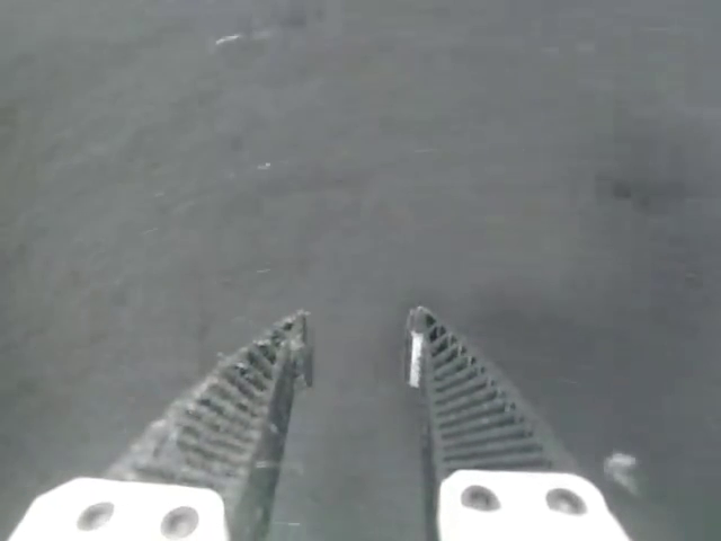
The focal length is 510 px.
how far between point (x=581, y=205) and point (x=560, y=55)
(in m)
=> Just about 0.053 meters.
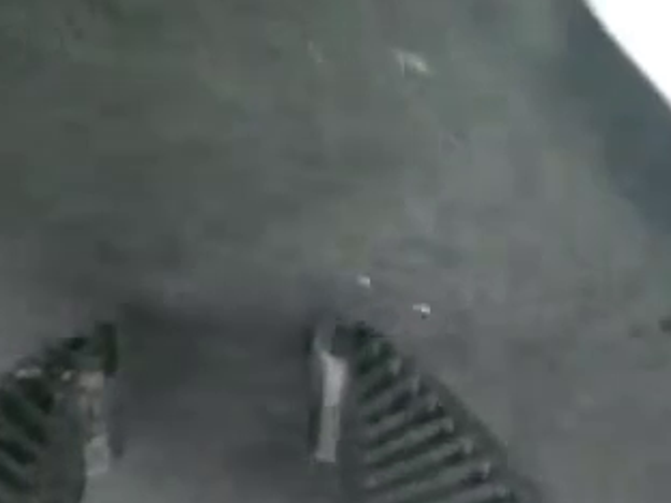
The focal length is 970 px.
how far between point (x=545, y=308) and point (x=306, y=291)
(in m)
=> Just about 0.029 meters.
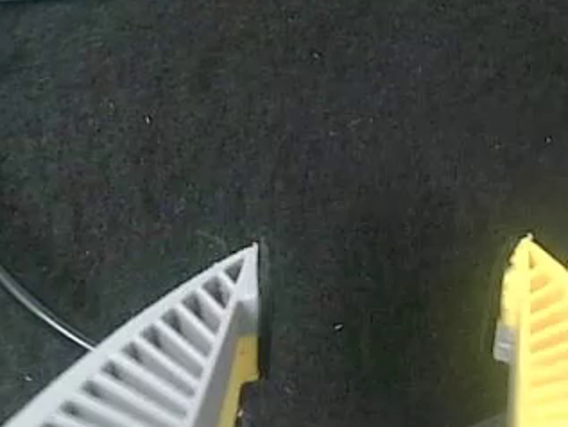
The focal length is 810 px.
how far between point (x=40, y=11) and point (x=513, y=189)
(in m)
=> Just about 0.125 meters.
